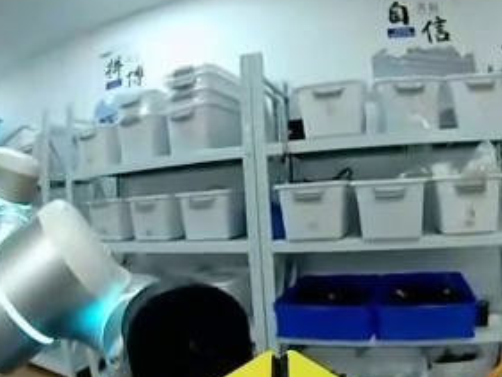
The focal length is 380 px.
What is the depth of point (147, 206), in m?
1.85
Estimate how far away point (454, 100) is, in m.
1.38
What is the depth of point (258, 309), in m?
1.66
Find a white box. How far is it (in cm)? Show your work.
Position in the image: (213, 213)
Edge pixels: (209, 192), (209, 238)
Size in the image = 238 - 192 = 46 px
Actual size: about 22.0 cm
Distance from the camera = focal length * actual size / size in the image = 380 * 22.0 / 46 = 181.7 cm
